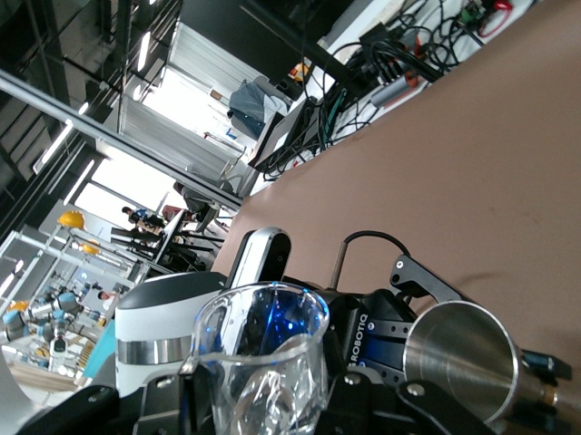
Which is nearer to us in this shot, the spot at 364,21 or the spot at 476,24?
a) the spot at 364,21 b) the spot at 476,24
b
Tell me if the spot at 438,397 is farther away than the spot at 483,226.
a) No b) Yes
a
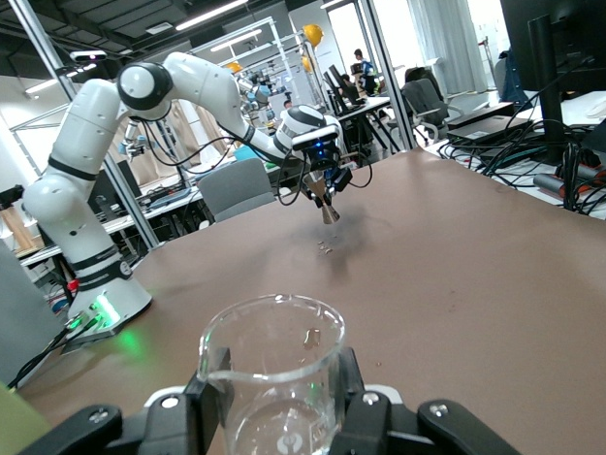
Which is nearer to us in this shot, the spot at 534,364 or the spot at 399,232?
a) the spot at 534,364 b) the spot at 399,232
a
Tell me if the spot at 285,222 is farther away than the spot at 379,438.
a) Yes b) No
a
